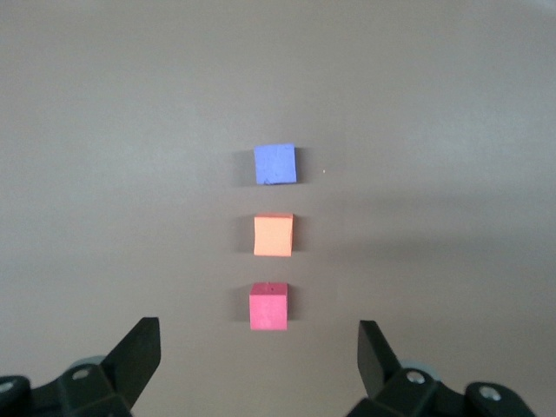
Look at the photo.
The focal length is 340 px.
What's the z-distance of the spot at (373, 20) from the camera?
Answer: 54.3 cm
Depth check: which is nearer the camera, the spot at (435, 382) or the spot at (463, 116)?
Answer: the spot at (435, 382)
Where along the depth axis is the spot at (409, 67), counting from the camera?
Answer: 54.9 cm
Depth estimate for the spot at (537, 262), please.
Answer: 57.7 cm
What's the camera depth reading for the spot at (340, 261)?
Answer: 59.0 cm
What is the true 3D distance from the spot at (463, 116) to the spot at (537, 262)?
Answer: 28.4 cm
